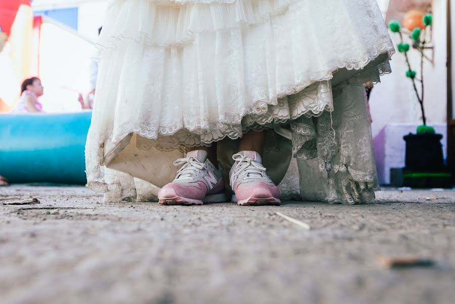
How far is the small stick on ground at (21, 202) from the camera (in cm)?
89.7
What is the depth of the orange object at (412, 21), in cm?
364.3
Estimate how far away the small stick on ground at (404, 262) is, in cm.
27.8
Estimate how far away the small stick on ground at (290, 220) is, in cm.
50.4
